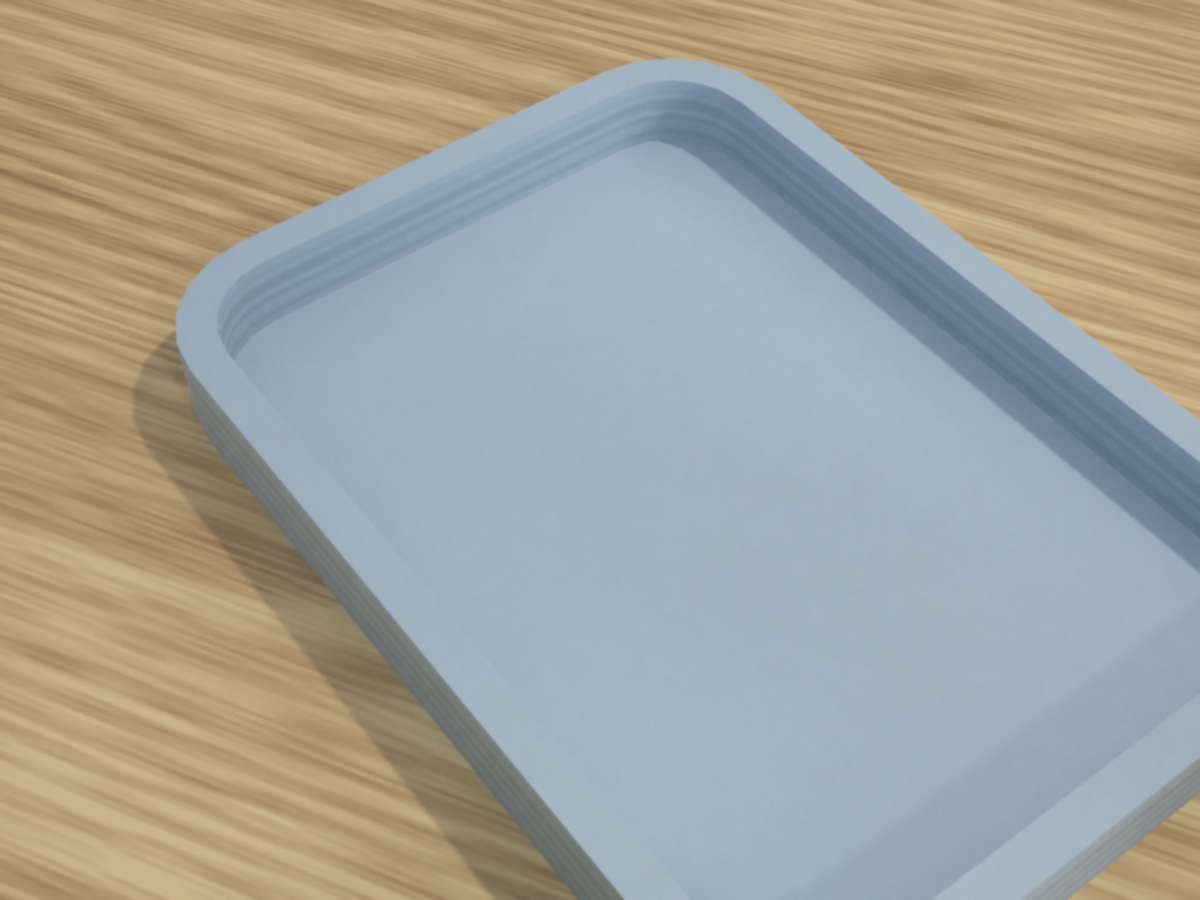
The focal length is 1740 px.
(1) Between point (39, 294) and point (875, 645), what's closest to the camera?
Solution: point (875, 645)
(2) Estimate how far from the lens point (700, 361) is. Answer in centimeters. Roughly is fine.
Solution: 33 cm
(3) Q: distance between point (39, 294) and point (821, 243), in centimeters? Roughly is fine.
Solution: 16 cm
(4) Say which is more distant from the camera: point (1189, 724) or point (821, 243).
Solution: point (821, 243)
(5) Range to point (1001, 714), in centimeters? Roughly is fine.
Solution: 28 cm
(6) What's the depth of point (939, 191) in this frame, in centimeters? Roughly is fine.
Solution: 36 cm
